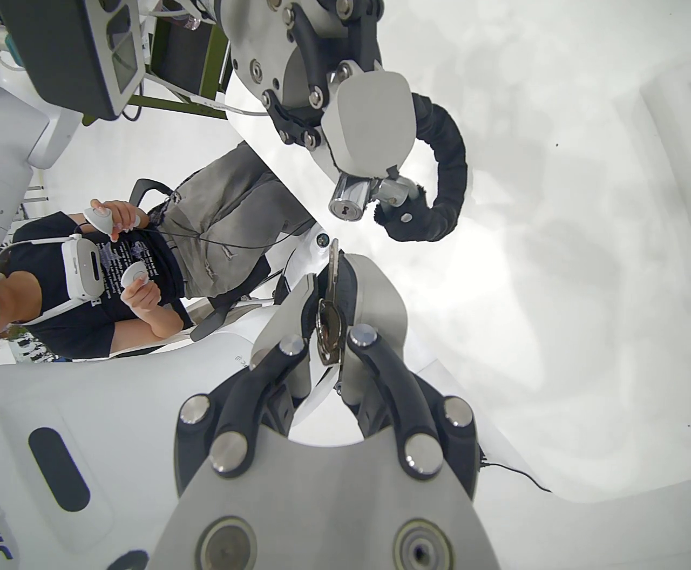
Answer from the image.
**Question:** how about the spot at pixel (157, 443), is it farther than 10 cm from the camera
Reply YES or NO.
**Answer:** YES

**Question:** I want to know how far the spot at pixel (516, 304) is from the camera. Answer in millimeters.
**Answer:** The spot at pixel (516, 304) sits about 344 mm away.

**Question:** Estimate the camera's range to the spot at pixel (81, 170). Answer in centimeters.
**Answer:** 294.6 cm or so.

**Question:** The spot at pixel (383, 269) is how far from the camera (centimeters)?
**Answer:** Its depth is about 44.8 cm.

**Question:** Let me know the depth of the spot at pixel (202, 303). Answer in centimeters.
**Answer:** Close to 120.2 cm.

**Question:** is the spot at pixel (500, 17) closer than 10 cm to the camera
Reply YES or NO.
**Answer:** NO

